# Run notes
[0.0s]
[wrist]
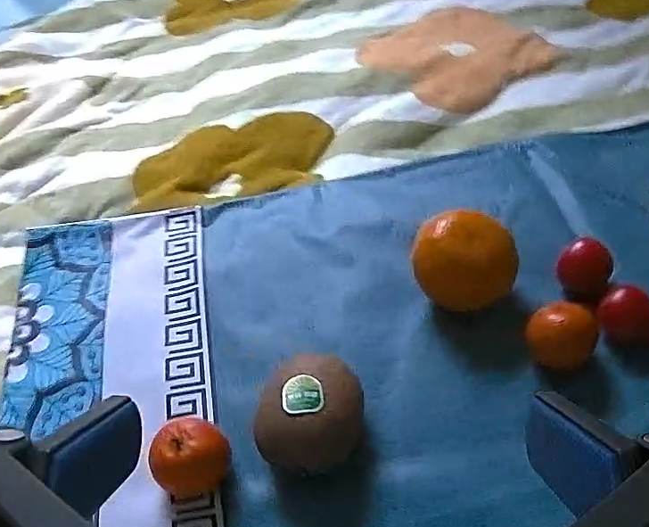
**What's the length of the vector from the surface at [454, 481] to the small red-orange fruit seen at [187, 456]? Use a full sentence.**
The distance separating the surface at [454, 481] and the small red-orange fruit seen at [187, 456] is roughly 12.2 cm.

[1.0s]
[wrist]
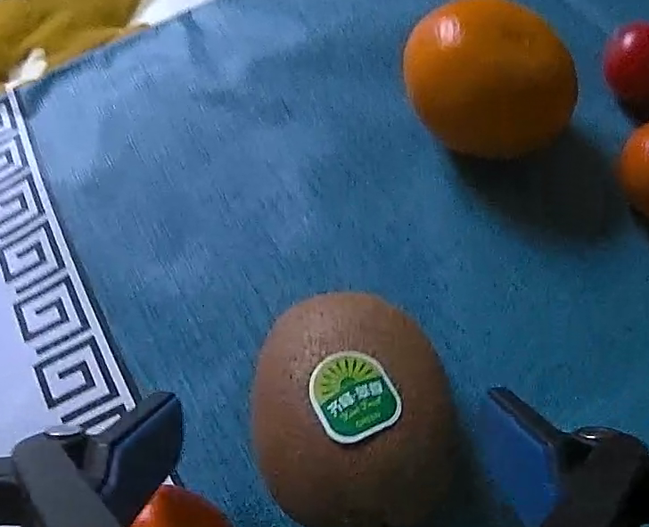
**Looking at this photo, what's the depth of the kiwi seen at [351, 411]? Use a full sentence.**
The z-distance from the camera to the kiwi seen at [351, 411] is 14.3 cm.

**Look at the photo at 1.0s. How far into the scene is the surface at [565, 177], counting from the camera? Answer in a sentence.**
The camera's distance to the surface at [565, 177] comes out to 21.9 cm.

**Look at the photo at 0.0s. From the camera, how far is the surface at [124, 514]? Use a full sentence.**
Relative to the camera, the surface at [124, 514] sits at a depth of 29.6 cm.

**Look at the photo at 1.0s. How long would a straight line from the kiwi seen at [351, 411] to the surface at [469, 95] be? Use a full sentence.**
From the kiwi seen at [351, 411] to the surface at [469, 95] it is 10.3 cm.

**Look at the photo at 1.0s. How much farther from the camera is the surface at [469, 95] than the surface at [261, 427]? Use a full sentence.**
The camera's distance to the surface at [469, 95] is greater than its distance to the surface at [261, 427] by 4.2 cm.

